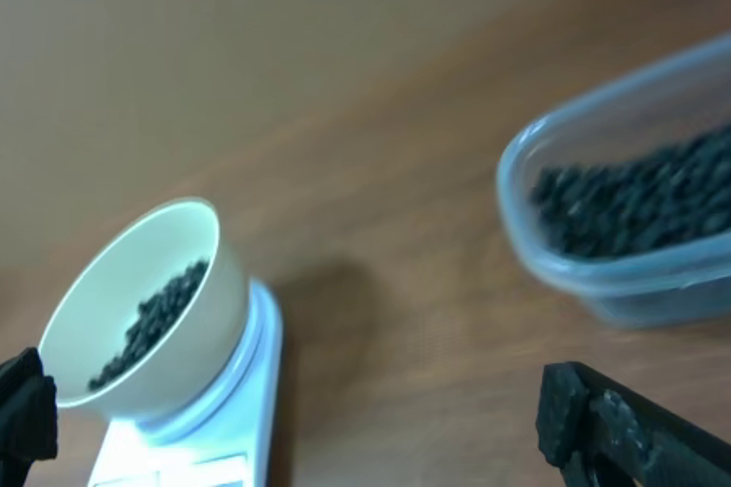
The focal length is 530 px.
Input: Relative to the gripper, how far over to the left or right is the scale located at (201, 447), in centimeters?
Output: Left: 6.4 cm
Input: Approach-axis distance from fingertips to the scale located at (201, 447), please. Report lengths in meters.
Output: 0.169 m
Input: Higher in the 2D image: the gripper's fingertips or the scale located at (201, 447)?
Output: The gripper's fingertips
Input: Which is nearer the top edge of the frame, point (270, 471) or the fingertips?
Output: The fingertips
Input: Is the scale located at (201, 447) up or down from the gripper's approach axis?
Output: Down
